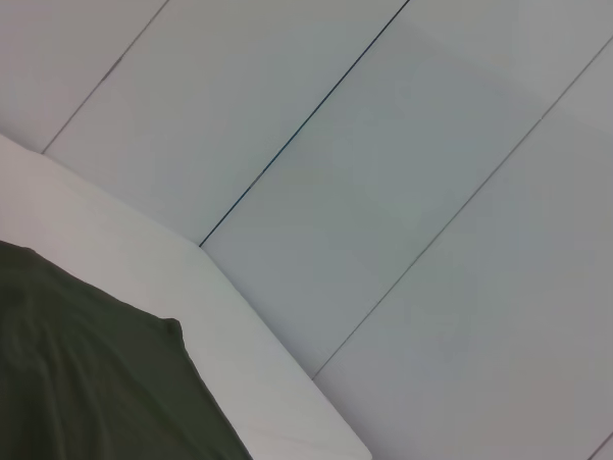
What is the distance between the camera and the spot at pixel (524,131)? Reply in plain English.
The camera is separated from the spot at pixel (524,131) by 1064 mm.
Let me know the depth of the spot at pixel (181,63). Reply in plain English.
The range from the camera to the spot at pixel (181,63) is 1052 mm.
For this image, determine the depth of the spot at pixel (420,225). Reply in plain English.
Seen from the camera, the spot at pixel (420,225) lies at a depth of 1092 mm.
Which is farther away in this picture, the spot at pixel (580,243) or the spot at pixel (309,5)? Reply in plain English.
Between the spot at pixel (580,243) and the spot at pixel (309,5), the one lying at greater depth is the spot at pixel (309,5).
